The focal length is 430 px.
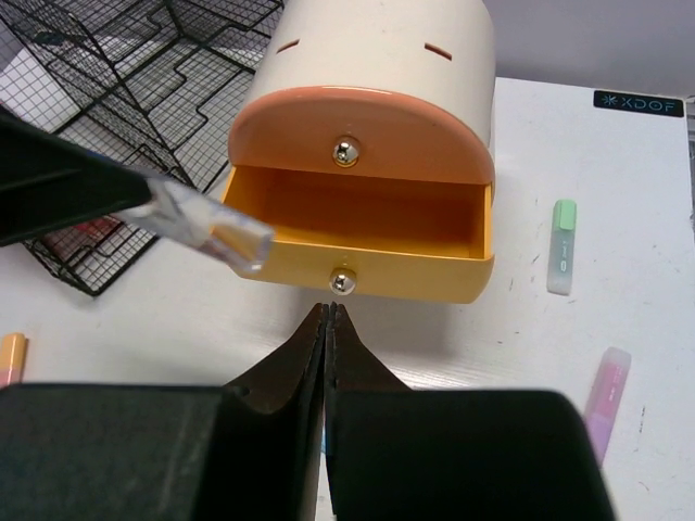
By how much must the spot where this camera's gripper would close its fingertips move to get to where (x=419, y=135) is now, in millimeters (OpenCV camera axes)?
(56, -107, 143)

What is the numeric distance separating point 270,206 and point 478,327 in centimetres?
25.2

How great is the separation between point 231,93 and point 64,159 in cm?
51.6

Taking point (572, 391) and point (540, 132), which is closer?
point (572, 391)

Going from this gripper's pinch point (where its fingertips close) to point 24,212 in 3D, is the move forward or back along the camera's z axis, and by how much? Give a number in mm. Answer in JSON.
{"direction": "forward", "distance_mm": 47}

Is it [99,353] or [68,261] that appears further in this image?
[68,261]

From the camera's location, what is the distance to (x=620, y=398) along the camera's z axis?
0.398 m

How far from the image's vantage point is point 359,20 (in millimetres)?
313

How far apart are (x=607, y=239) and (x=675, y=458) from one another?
229 millimetres

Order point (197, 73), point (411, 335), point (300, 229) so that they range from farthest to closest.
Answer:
point (197, 73) → point (411, 335) → point (300, 229)

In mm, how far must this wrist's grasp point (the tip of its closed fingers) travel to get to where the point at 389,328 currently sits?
324

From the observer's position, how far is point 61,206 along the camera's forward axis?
20.3 centimetres

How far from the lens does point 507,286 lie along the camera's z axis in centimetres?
47.2

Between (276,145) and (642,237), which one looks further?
(642,237)

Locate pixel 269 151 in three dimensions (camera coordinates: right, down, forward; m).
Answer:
(-0.063, -0.093, 0.341)

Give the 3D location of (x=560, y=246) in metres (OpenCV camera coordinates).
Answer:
(0.240, -0.022, 0.476)

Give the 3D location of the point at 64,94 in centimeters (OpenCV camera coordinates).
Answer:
(-47.5, -28.8, 70.5)

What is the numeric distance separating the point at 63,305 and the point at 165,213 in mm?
394

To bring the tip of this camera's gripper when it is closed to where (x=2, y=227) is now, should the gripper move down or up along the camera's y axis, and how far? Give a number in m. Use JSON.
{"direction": "up", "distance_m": 0.035}

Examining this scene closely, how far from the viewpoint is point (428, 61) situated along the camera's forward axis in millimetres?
297

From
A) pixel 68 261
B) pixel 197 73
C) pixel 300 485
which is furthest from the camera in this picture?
pixel 197 73

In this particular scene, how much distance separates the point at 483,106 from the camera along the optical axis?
1.056ft

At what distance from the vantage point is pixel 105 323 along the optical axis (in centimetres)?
50.9

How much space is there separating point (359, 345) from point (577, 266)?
0.446m

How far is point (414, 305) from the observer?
0.474 m

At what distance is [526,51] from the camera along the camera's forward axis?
0.588 meters

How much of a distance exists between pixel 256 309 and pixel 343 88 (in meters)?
0.291
